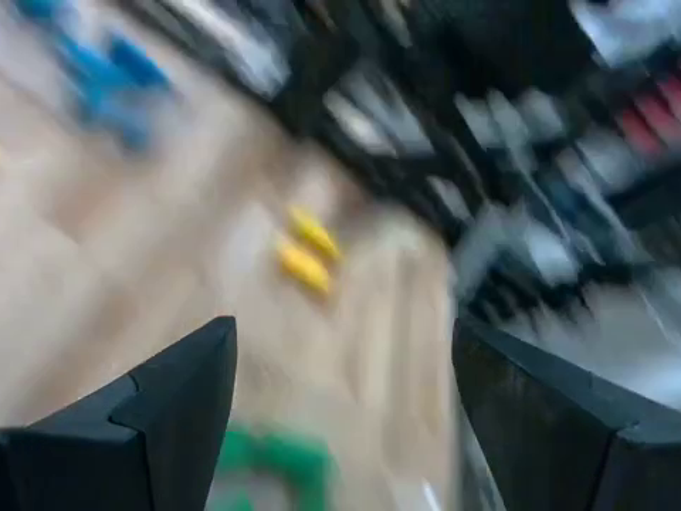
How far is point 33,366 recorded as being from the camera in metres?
0.304

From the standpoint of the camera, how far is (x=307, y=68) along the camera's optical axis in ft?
2.119

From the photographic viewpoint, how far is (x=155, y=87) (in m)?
0.536

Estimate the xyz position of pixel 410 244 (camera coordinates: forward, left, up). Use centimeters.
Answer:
(70.5, -10.4, 1.6)

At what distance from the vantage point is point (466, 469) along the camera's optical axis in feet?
1.642

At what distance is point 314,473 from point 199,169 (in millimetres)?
345

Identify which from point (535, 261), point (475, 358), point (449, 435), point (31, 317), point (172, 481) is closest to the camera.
point (172, 481)

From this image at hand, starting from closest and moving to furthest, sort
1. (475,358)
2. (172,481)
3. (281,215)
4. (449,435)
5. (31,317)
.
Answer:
1. (172,481)
2. (475,358)
3. (31,317)
4. (449,435)
5. (281,215)

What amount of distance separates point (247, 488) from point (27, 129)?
1.240 feet

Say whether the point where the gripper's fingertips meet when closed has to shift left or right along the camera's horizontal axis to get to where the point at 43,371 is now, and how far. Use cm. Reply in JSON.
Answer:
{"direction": "left", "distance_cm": 21.1}

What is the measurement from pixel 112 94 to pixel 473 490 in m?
0.562

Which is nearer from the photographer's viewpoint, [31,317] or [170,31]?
[31,317]

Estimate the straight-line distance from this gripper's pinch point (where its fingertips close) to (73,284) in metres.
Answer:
0.327

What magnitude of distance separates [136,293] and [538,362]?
0.368m

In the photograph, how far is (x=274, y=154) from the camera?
0.628 metres

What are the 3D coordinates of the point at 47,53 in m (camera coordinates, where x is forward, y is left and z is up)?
(0.481, 0.322, 0.222)

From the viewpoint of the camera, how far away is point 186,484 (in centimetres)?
7.0

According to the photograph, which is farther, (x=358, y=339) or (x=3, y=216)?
(x=358, y=339)

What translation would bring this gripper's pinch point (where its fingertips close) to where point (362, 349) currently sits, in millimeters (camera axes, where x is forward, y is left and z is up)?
(402, -21, -84)

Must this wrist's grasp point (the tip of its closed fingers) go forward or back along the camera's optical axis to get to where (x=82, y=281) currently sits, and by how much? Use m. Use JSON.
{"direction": "forward", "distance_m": 0.251}

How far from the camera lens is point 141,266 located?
1.321ft

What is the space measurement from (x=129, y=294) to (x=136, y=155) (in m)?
0.173

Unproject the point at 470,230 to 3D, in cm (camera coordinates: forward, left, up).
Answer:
(77.3, -21.2, 4.1)

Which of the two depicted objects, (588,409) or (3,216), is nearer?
(588,409)

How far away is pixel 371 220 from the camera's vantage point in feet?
2.214

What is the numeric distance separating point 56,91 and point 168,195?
0.518 feet

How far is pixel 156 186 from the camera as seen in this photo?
46.9 centimetres
